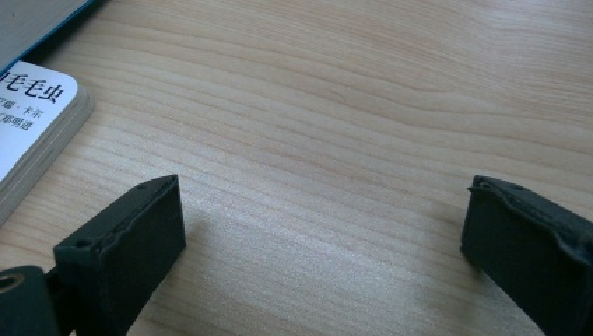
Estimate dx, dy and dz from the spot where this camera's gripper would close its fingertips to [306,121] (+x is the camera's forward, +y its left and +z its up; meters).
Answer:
(0.006, 0.004, 0.025)

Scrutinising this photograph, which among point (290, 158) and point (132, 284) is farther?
point (290, 158)

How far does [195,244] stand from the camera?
0.320 ft

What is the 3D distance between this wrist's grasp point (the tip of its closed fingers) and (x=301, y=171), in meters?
0.009

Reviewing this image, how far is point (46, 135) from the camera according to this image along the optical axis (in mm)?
106

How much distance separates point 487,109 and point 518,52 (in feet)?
0.13

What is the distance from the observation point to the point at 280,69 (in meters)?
0.13

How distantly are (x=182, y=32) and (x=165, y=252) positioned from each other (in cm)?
11.0

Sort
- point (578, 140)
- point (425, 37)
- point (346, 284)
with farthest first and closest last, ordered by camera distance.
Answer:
point (425, 37)
point (578, 140)
point (346, 284)

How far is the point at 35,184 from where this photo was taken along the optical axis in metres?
0.11

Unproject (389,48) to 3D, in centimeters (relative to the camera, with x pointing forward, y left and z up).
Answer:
(13.7, -4.2, 5.4)

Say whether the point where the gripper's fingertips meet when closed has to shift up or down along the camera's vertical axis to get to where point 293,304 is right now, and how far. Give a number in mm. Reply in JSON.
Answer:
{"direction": "down", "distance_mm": 34}

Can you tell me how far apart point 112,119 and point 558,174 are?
168mm

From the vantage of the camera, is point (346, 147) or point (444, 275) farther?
point (346, 147)

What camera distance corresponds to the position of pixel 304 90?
126mm

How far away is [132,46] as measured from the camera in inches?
5.45

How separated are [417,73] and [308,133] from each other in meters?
0.06

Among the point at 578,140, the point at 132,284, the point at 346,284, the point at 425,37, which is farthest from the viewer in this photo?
the point at 425,37

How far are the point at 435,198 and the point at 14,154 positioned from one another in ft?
0.47

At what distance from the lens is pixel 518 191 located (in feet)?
0.24

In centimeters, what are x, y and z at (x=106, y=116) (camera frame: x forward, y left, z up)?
(12.1, 7.5, 2.0)

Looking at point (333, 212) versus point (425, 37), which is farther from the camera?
point (425, 37)

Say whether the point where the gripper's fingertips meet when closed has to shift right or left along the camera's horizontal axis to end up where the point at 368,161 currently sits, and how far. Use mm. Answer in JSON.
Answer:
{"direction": "right", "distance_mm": 18}

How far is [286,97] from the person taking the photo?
0.12 metres

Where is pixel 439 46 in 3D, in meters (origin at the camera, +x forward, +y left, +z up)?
(0.137, -0.065, 0.055)

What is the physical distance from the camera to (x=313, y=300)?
90mm

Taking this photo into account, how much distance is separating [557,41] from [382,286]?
0.457 ft
